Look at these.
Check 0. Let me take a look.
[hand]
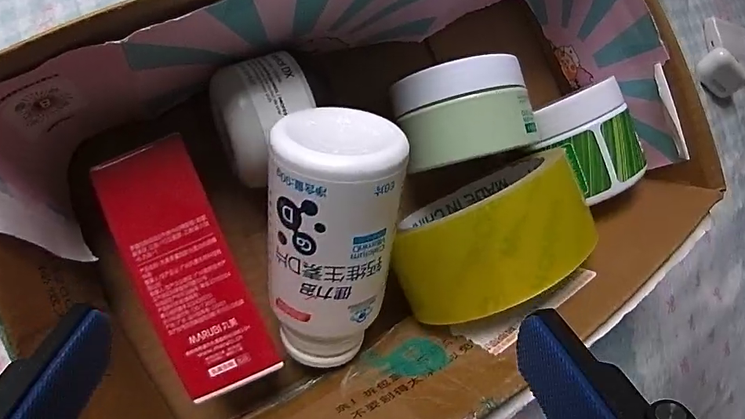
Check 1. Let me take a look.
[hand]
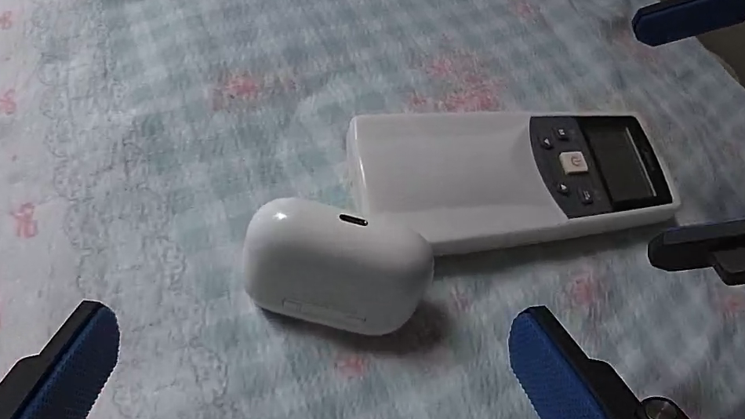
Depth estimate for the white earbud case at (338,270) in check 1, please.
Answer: 0.137 meters
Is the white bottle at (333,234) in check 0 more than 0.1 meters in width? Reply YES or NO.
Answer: NO
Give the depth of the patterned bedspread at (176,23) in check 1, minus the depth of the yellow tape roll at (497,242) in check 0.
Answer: 0.048 meters
